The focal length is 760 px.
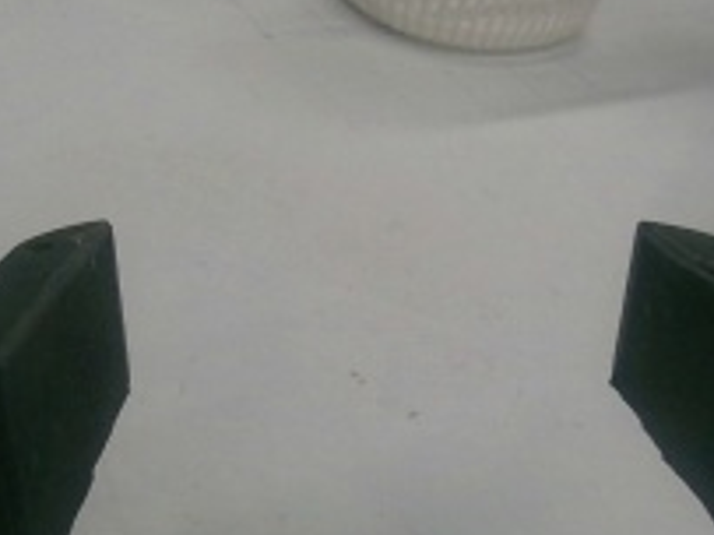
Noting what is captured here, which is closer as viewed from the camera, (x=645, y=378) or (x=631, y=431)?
(x=645, y=378)

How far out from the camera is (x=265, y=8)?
33.6 centimetres

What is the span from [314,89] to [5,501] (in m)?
0.233

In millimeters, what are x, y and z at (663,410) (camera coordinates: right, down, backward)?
(40, 19, -100)

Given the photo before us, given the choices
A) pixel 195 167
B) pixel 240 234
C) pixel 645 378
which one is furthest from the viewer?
pixel 195 167

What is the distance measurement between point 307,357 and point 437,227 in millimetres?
71

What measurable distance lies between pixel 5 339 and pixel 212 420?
0.095 metres

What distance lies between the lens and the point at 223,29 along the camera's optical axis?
1.026 ft

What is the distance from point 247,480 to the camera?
0.157 m

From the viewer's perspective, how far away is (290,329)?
0.630 feet

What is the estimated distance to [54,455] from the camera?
3.25 inches

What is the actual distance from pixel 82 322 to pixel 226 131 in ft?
0.556

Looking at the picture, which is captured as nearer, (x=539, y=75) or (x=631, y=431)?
(x=631, y=431)

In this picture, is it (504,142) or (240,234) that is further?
(504,142)

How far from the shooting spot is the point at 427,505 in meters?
0.160

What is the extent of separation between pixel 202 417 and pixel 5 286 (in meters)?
0.085

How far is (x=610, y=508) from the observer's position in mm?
168

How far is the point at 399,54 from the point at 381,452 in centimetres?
20.1

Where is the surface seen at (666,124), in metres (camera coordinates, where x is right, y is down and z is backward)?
(0.125, -0.057, -0.318)

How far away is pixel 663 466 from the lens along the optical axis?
0.180 metres

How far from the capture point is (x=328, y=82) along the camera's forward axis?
294mm

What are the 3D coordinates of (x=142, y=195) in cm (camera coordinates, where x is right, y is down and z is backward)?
(-6.3, -2.1, -22.2)

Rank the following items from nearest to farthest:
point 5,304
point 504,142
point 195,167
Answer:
1. point 5,304
2. point 195,167
3. point 504,142
